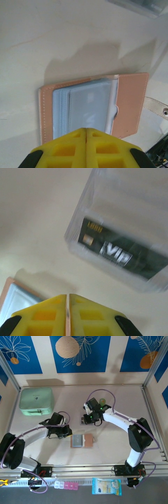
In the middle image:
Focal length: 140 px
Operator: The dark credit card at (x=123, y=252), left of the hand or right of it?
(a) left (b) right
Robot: (b) right
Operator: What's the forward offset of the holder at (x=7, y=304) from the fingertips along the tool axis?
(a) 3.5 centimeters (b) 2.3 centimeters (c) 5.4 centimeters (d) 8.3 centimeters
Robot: (d) 8.3 centimeters
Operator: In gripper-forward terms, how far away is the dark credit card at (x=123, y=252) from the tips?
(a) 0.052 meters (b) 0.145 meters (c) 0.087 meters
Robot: (a) 0.052 meters
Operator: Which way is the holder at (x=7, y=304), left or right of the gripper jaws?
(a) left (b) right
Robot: (a) left
